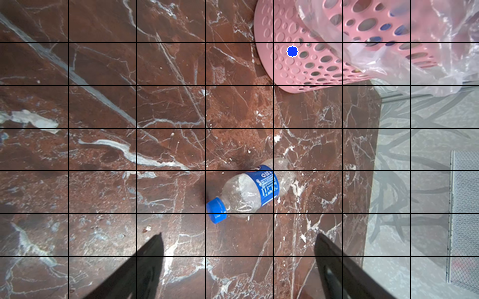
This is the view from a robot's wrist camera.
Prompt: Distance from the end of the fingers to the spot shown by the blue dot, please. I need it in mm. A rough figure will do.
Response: About 268 millimetres.

